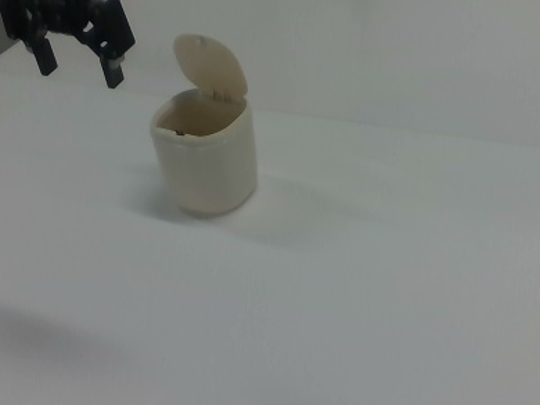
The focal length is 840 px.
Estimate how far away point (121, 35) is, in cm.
85.5
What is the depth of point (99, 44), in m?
0.852
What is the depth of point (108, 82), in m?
0.881
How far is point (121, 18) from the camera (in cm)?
84.0
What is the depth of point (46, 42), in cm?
91.8
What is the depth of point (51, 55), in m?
0.930
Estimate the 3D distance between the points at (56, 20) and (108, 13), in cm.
6.1
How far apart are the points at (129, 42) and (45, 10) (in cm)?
9.2
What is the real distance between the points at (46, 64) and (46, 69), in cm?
0.6
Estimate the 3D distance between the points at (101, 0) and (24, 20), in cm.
13.4
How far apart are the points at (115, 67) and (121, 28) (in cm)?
4.7
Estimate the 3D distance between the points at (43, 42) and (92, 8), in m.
0.109
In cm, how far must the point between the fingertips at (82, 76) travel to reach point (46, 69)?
4.4
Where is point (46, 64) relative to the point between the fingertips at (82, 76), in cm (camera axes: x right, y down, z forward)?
-4.1, -1.5, 1.0
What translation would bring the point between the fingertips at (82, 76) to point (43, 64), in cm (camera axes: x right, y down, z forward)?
-4.4, -1.4, 0.6
